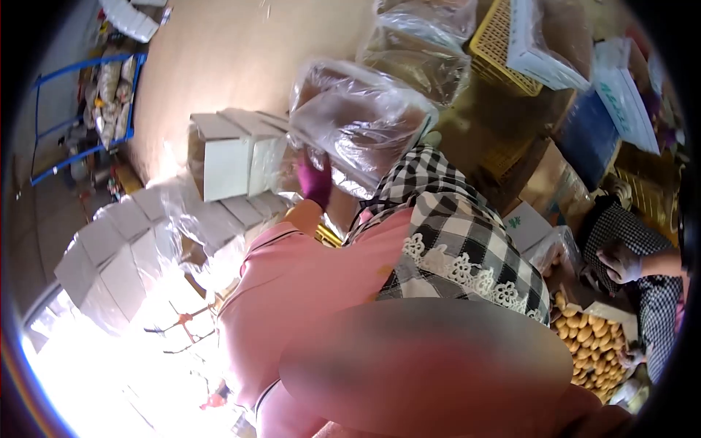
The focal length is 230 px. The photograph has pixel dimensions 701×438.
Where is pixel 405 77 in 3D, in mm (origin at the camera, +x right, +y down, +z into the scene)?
(212, -555, 739)

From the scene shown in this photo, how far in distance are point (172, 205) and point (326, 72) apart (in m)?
0.665

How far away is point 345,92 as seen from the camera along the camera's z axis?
0.570m

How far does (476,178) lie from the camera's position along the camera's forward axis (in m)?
0.936

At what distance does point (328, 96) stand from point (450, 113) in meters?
0.764

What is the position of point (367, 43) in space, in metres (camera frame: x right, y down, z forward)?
(0.065, -0.718, 0.714)

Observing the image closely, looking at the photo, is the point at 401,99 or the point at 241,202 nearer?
the point at 401,99

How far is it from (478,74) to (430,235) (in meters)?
1.117

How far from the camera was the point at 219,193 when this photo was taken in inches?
29.55

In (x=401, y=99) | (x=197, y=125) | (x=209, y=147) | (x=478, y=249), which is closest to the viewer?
(x=478, y=249)

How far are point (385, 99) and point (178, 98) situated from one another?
170.7 cm

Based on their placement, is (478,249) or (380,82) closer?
(478,249)

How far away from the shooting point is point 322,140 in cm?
64.2

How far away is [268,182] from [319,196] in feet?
1.398

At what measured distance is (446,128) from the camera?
1084 mm

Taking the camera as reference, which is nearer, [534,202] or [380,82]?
[380,82]

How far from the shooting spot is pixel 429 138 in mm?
1063

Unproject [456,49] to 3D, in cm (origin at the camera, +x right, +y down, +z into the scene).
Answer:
(42.7, -68.7, 64.8)

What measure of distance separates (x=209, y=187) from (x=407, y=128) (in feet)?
2.244

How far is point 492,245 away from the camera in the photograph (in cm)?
19.1

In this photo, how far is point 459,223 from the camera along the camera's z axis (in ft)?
0.682

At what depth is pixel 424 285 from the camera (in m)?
0.162

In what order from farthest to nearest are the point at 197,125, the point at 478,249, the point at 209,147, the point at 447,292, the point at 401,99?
the point at 197,125 → the point at 209,147 → the point at 401,99 → the point at 478,249 → the point at 447,292
